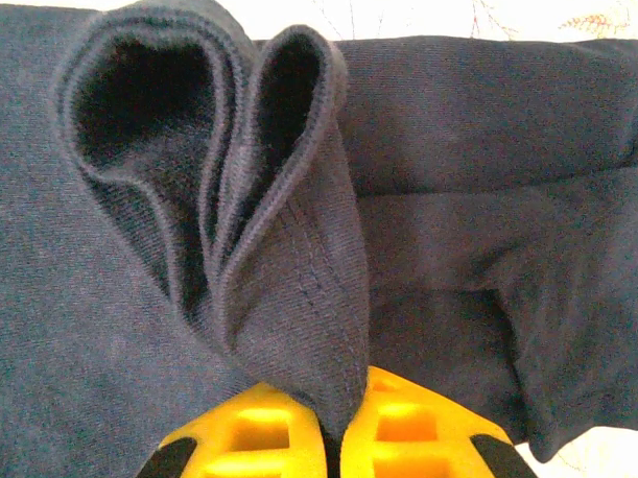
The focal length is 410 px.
Prompt: Looking at this photo, would you say pixel x=103, y=438 is nearer to the camera than pixel x=605, y=177? (Y/N)
Response: Y

Prompt: Now determine: pixel x=628, y=214 or pixel x=90, y=276, which is farther from the camera?
Response: pixel x=628, y=214

Prompt: Of pixel x=598, y=49 and pixel x=497, y=444, which lies nearer to the camera?
Response: pixel x=497, y=444

Prompt: Is pixel x=354, y=347 more than 30 millimetres from where the picture was taken? (Y/N)
Response: Y

Prompt: I need the actual distance from pixel x=354, y=347 to pixel x=598, y=49, not the on-screen one. Answer in millimeters.
Response: 157

Prompt: How far is pixel x=605, y=177 to pixel x=90, y=276, in millimeters?
Response: 187

